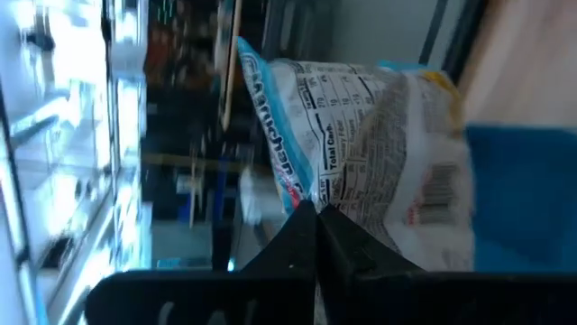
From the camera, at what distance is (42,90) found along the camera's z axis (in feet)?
8.712

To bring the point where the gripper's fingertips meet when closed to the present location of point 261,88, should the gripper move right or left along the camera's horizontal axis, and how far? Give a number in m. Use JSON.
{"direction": "left", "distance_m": 0.022}

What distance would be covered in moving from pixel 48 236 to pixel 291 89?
3718mm

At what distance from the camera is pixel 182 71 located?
2.881 m

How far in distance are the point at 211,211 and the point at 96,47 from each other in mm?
2165

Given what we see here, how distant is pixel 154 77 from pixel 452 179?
3228 millimetres

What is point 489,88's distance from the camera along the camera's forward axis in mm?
302

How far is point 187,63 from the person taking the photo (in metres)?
2.861

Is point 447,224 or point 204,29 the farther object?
point 204,29

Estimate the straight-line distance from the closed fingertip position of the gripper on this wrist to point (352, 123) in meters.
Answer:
0.038

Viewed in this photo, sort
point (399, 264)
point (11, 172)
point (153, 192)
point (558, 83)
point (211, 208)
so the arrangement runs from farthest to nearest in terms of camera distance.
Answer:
point (211, 208) → point (153, 192) → point (11, 172) → point (558, 83) → point (399, 264)

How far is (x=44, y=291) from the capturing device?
2746 millimetres

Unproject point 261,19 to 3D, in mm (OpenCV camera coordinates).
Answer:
(-260, -1317, 2618)

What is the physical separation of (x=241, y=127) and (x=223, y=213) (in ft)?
5.435

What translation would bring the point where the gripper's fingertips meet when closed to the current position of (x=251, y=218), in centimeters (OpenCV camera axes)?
(-32.0, 40.5, 222.2)

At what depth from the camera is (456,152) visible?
0.432ft

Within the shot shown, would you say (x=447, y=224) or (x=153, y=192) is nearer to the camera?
(x=447, y=224)

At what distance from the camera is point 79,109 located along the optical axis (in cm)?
301.9

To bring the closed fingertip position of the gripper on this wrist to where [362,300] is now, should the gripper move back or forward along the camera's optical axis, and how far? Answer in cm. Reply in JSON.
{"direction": "back", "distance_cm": 5.3}

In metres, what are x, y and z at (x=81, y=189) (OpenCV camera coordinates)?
(-2.328, 0.260, 3.216)

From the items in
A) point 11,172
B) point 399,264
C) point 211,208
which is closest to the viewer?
point 399,264

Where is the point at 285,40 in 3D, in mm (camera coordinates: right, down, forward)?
(-51, -1181, 2741)

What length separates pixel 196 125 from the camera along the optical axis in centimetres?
296.4

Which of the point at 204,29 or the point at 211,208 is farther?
the point at 211,208

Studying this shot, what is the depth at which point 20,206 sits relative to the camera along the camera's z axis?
2058 millimetres

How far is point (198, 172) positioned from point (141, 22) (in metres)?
1.597

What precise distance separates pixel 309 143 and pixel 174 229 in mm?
4126
